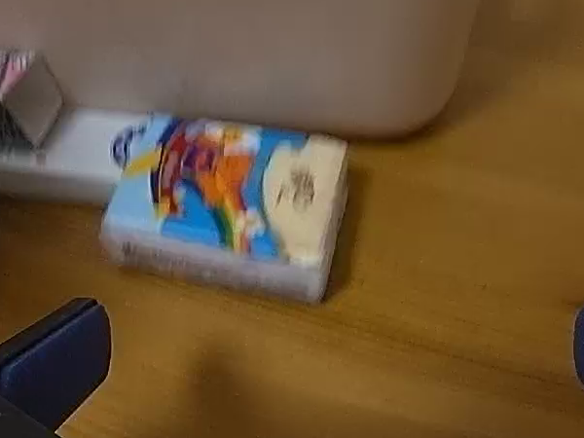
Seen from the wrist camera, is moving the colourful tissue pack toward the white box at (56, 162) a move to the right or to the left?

Left

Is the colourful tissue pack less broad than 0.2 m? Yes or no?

Yes

